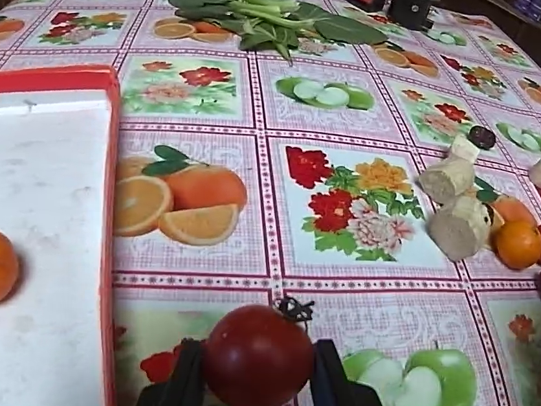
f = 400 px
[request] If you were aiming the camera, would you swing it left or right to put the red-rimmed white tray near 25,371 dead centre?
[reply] Left
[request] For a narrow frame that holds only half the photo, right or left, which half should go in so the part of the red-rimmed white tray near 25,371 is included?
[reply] Left
